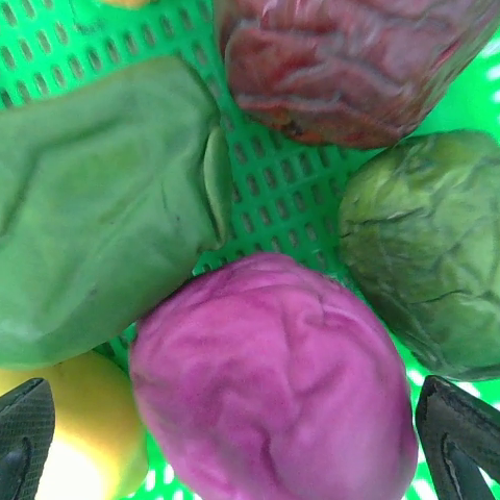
How far forward must the end effector still travel before its fingertips draw even with the basket at pixel (290, 193), in cm? 6.7cm
Give the fingertip-relative position of the purple food at pixel (274, 375), gripper frame. (in cm) 0.8cm right, 1.5cm up, 0.8cm back
Do I correct left or right to get aligned with the basket at pixel (290, 193)? Right
